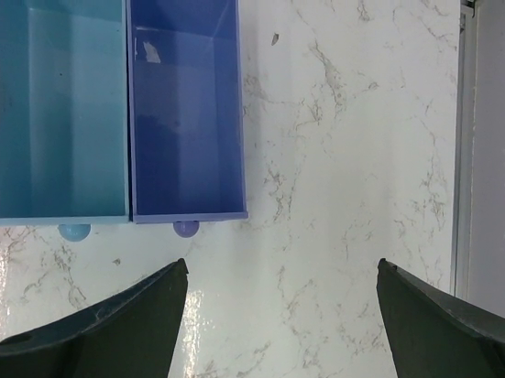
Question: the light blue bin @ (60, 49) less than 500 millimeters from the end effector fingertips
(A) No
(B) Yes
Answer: (B) Yes

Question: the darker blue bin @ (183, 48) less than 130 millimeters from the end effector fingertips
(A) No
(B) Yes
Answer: (A) No

